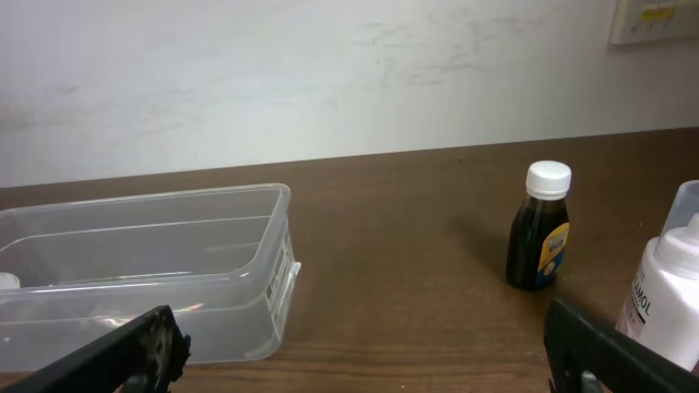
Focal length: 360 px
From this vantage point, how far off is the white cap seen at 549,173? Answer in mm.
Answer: ~268 millimeters
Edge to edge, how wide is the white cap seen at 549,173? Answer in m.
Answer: ~0.030 meters
